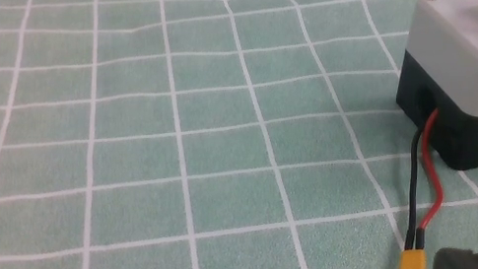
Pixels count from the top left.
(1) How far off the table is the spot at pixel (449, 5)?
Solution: About 2.5 in
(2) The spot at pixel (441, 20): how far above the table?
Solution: About 2.5 in
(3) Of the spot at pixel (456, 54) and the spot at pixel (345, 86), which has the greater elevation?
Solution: The spot at pixel (456, 54)
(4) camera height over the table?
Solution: About 8.5 in
